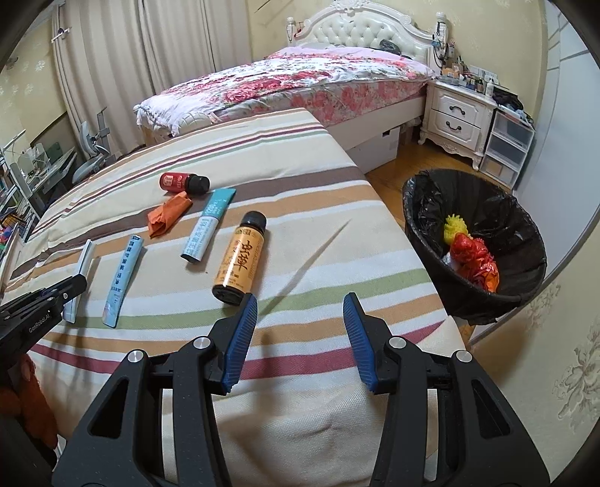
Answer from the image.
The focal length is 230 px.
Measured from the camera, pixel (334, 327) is 0.129 metres away.
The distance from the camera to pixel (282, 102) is 0.664 metres.
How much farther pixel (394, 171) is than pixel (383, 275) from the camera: 1.177 metres.
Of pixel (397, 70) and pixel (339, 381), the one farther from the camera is pixel (397, 70).
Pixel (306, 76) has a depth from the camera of 0.726 metres.
